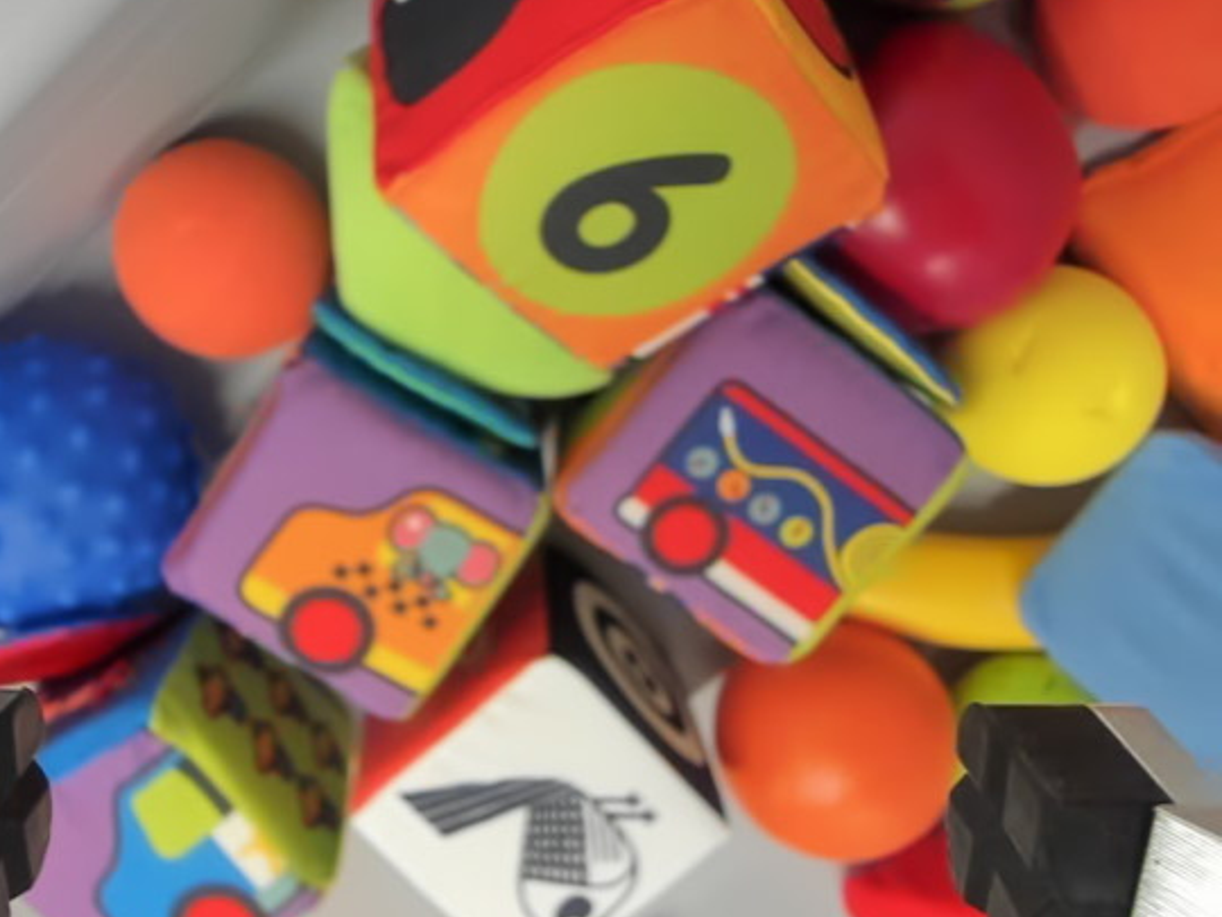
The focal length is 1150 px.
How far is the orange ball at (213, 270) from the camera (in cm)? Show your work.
Real size ~ 5.7 cm
Opposite edges: (187, 350), (254, 148)
Apparent size = sqrt((254 - 187)**2 + (350 - 148)**2) = 213 px
Distance = focal length * real size / apparent size = 1150 * 5.7 / 213 = 30.8 cm
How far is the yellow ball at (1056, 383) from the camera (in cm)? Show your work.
Real size ~ 5.1 cm
Opposite edges: (1006, 310), (1113, 465)
Apparent size = sqrt((1113 - 1006)**2 + (465 - 310)**2) = 188 px
Distance = focal length * real size / apparent size = 1150 * 5.1 / 188 = 31.2 cm
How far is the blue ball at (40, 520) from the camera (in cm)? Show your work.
Real size ~ 7.4 cm
Opposite edges: (12, 345), (56, 620)
Apparent size = sqrt((56 - 12)**2 + (620 - 345)**2) = 278 px
Distance = focal length * real size / apparent size = 1150 * 7.4 / 278 = 30.6 cm
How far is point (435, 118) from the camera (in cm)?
22.4
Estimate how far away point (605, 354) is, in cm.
26.9
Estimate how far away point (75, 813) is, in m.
0.317
